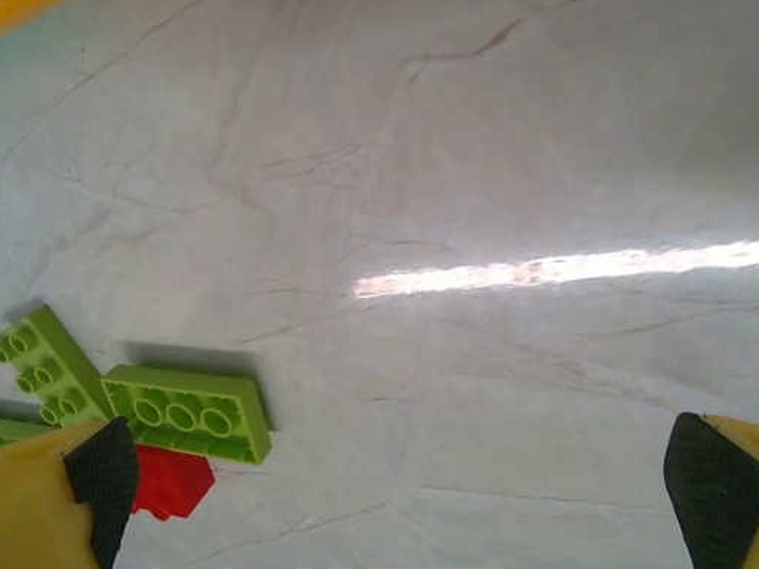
[request] Robot self-check: advance 0.04 meters in gripper direction; still short of the red lego at (168, 482)? Reply YES or NO.
[reply] YES.
[request] Find the left/right offset of the red lego at (168, 482) relative to the tips of the gripper. (Unit: m)
[reply] Left: 0.088 meters.
